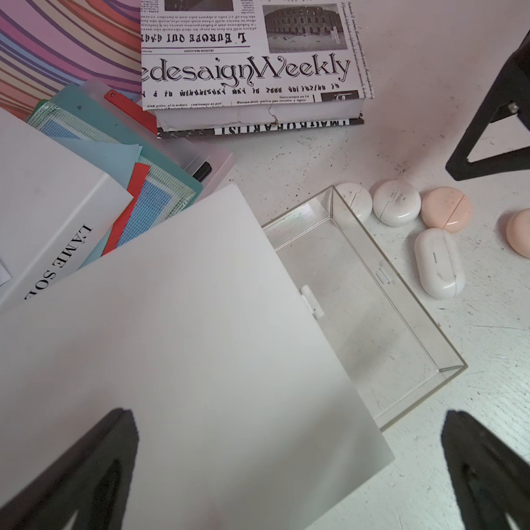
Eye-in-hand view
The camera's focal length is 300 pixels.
[request] What advance is still needed to bring the fingertips level with the newspaper at pixel (226, 52)? Use inches. Format: JSON
[reply] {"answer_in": 13.1}
[request] Work out how much the end effector should move sideways and vertically to point at the newspaper at pixel (226, 52). Use inches. Format: JSON Use signs: + is left and up.
[reply] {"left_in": 3.3, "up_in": 5.2}
